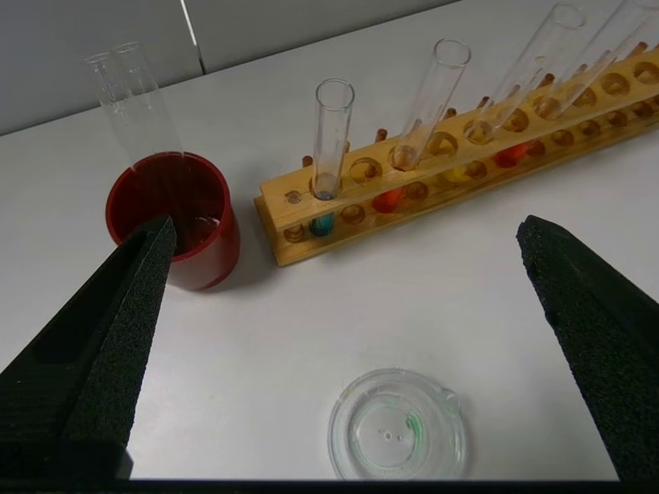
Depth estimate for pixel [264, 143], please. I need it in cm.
About 41.3 centimeters.
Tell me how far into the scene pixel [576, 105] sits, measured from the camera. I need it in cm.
About 34.5 centimeters.
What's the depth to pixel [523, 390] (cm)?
About 34.2 centimeters.
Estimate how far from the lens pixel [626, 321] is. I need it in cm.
About 8.4 centimeters.
